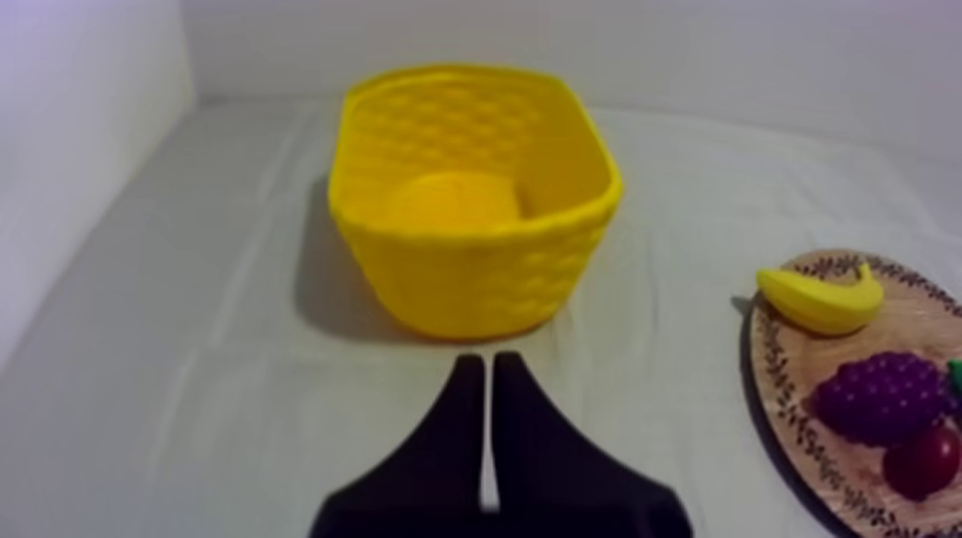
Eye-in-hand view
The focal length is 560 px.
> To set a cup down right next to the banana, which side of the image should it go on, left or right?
right
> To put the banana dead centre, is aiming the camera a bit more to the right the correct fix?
yes
